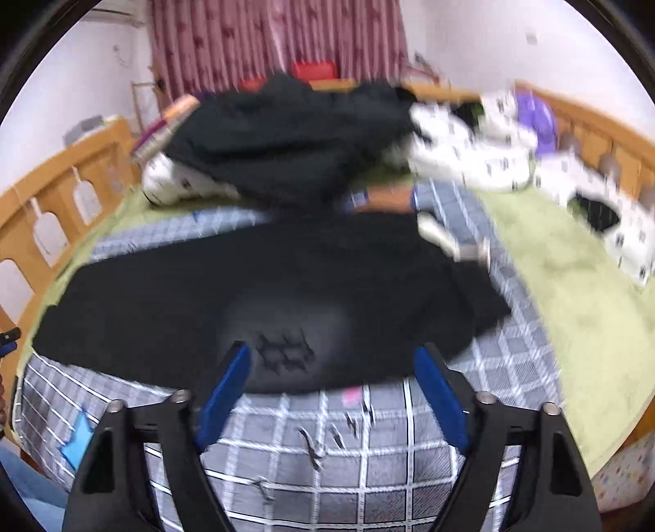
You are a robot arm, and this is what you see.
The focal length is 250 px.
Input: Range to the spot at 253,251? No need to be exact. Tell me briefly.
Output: 40 cm from the camera.
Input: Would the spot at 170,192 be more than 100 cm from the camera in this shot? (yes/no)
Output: no
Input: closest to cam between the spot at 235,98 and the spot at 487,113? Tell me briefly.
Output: The spot at 235,98 is closer to the camera.
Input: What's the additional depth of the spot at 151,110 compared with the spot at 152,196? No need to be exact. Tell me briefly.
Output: Just about 94 cm.
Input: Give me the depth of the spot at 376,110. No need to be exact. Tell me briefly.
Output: The depth is 45 cm.
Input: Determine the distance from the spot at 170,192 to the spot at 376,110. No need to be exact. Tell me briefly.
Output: Straight line: 57 cm.
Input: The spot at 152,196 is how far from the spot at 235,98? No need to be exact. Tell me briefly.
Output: About 38 cm.
